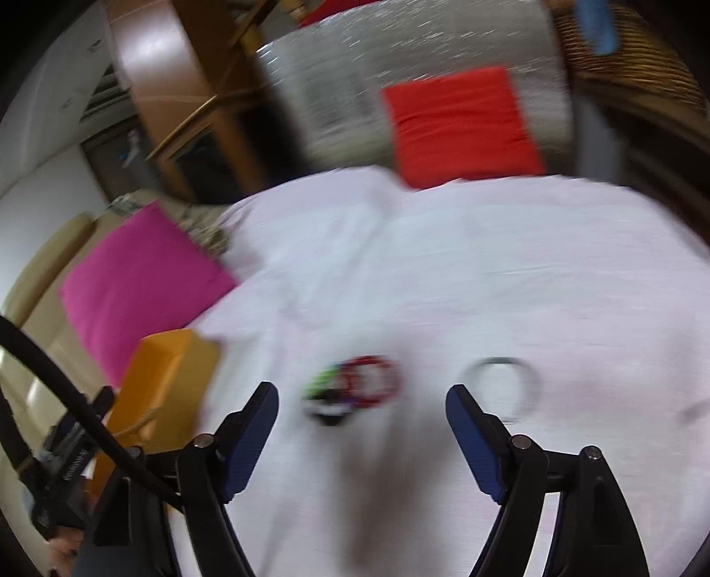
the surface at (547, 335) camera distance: 21.5 cm.
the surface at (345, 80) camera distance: 65.1 cm.
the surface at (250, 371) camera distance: 31.9 cm.
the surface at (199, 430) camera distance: 27.9 cm.
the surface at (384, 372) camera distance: 26.1 cm.
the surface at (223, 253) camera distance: 61.0 cm.
